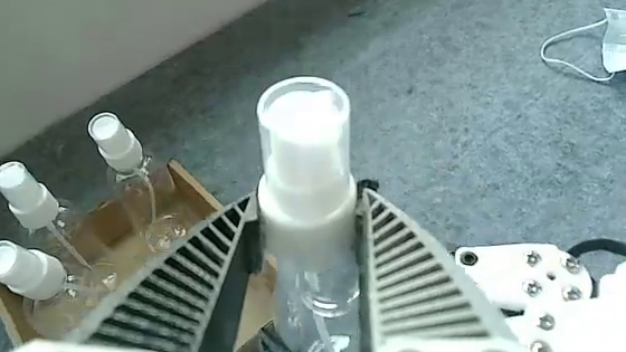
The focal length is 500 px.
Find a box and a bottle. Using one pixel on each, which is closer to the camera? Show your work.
Box: pixel (199, 203), depth ≈ 38.8 cm
Bottle: pixel (141, 181), depth ≈ 33.1 cm
Depths: 33.1 < 38.8
Closer to the camera: bottle
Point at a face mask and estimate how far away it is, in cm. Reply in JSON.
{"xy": [618, 40], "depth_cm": 47.9}
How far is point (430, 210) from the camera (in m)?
0.386
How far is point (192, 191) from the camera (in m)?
0.385
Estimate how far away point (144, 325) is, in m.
0.089
